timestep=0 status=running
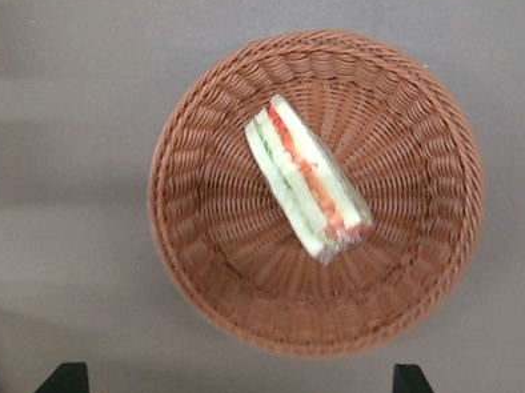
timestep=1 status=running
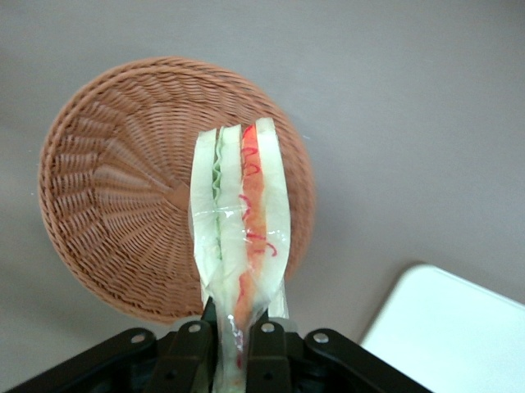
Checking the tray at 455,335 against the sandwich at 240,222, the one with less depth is the sandwich.
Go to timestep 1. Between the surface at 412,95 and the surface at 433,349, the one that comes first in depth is the surface at 412,95.
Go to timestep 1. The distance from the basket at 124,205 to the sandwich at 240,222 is 27.4 cm.
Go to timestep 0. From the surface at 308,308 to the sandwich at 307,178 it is 16.3 cm.
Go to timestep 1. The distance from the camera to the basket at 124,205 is 37.7 cm.
